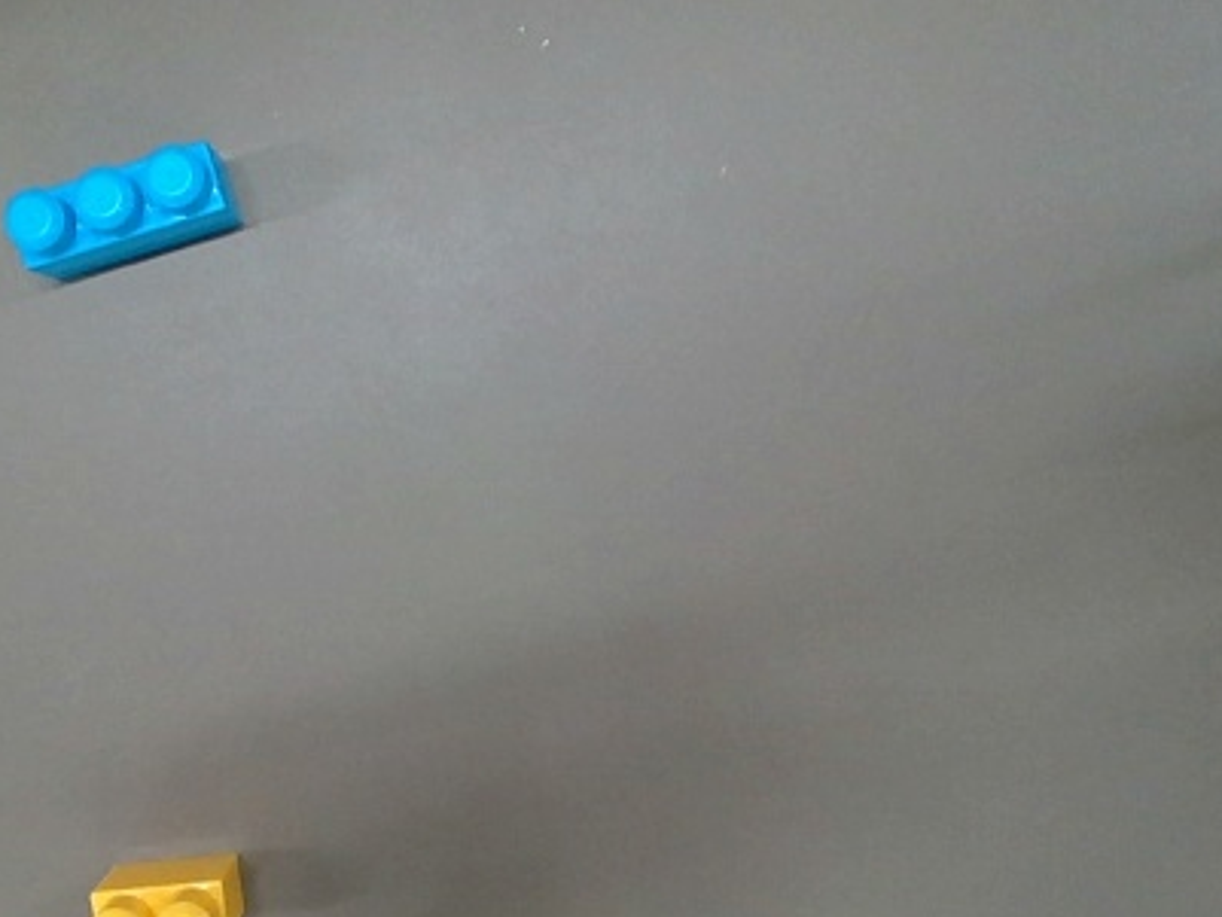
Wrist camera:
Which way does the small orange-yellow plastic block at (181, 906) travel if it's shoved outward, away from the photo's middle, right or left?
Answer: left
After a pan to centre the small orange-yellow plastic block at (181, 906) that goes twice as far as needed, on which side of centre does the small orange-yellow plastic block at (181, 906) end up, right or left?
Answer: right
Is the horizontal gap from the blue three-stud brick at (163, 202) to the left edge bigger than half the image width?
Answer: no
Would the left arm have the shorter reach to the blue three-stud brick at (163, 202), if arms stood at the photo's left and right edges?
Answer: yes
